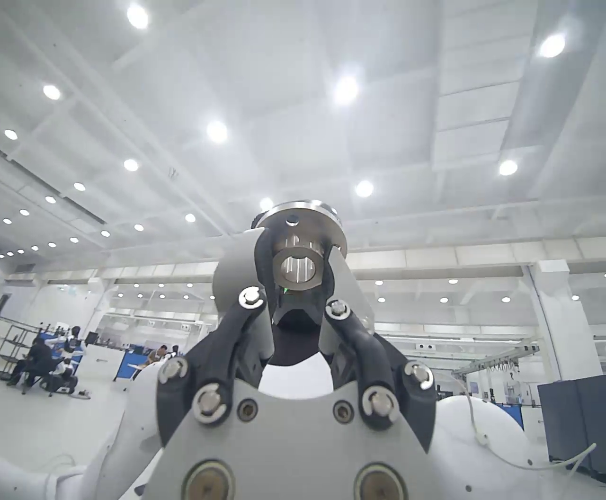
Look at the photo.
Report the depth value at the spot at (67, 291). around 6.55 m
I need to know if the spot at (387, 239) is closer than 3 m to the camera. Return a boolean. false
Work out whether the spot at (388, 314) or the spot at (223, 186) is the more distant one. the spot at (388, 314)
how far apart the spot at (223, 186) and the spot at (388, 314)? around 6.07 m
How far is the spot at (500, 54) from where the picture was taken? around 2.85 m
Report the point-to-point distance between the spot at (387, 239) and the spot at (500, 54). around 3.78 m
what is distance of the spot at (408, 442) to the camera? around 0.05 m
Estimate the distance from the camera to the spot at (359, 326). around 0.08 m
